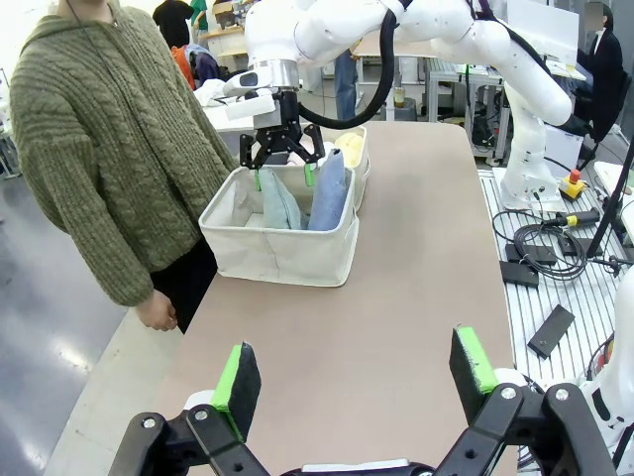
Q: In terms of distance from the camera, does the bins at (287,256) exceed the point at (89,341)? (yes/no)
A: No.
